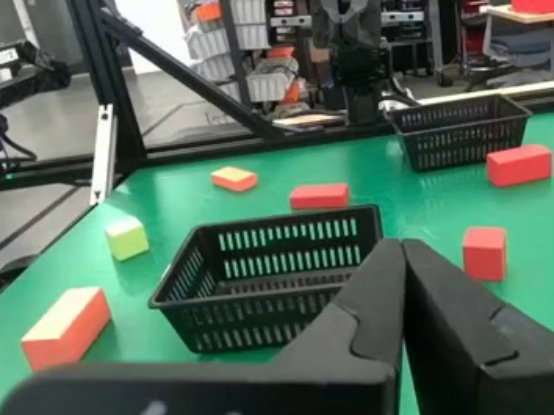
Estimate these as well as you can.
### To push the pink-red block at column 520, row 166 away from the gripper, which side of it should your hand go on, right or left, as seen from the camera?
left

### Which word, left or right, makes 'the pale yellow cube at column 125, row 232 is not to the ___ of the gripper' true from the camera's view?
right

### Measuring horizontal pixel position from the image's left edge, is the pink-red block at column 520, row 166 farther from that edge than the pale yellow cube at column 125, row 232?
yes

